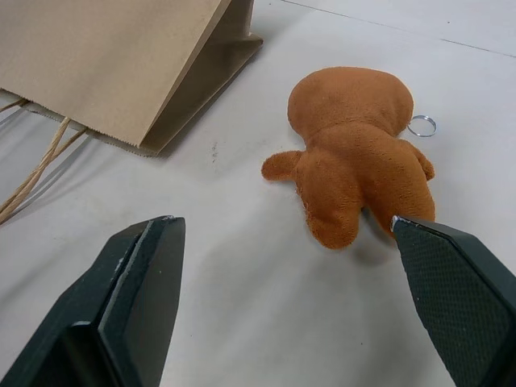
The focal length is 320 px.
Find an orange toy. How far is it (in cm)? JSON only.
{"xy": [348, 112], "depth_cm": 15.8}
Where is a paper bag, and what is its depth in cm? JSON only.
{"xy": [127, 68], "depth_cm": 19.1}
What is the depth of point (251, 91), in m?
0.23
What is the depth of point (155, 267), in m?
0.07
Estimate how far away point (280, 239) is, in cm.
16.3
